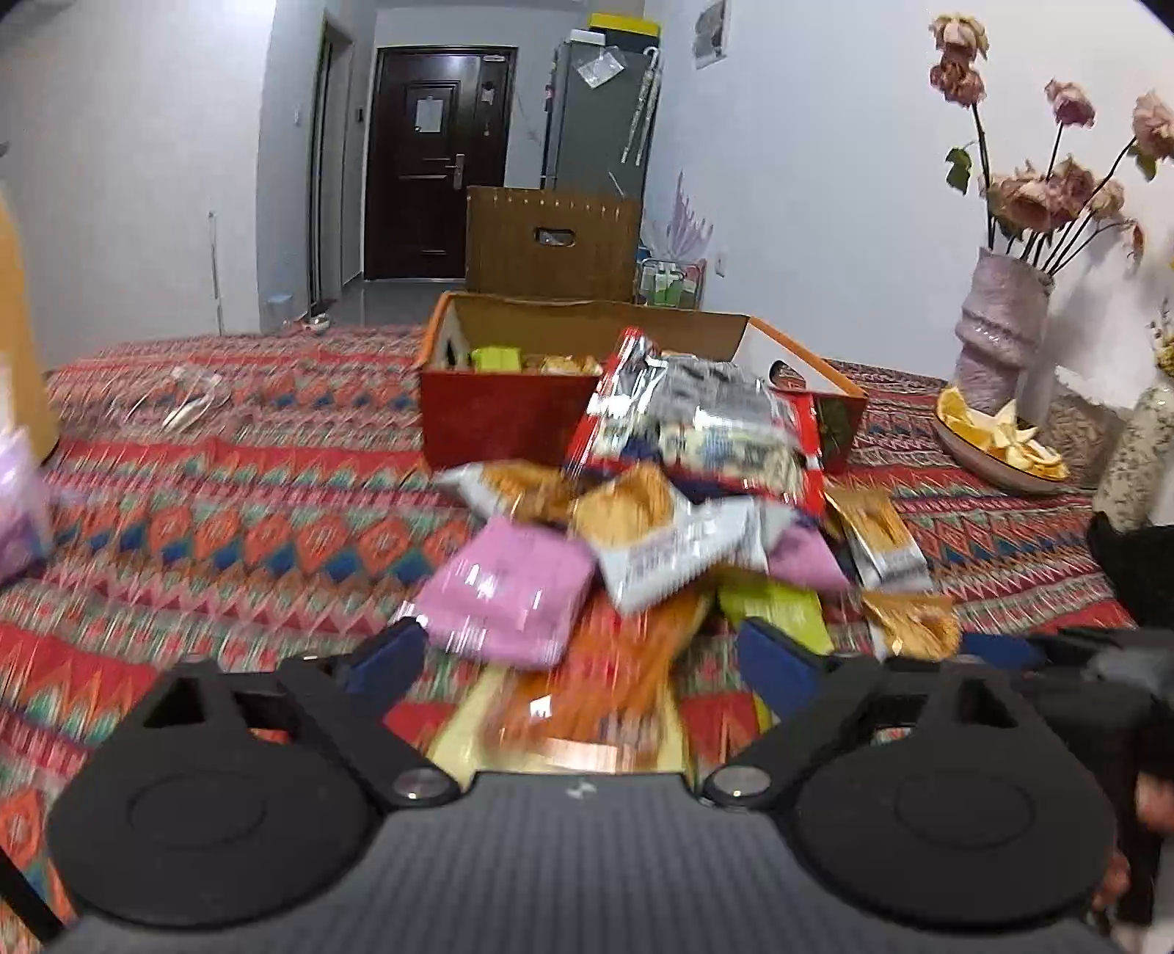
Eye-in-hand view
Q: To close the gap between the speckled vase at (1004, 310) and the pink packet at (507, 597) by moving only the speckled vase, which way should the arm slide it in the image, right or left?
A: left
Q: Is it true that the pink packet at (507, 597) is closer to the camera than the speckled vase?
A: yes
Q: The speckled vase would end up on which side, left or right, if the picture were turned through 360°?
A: right
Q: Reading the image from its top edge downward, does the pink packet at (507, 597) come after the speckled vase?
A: yes
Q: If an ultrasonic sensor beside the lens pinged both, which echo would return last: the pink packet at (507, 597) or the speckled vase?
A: the speckled vase
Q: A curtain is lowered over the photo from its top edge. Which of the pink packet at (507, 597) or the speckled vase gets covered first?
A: the speckled vase
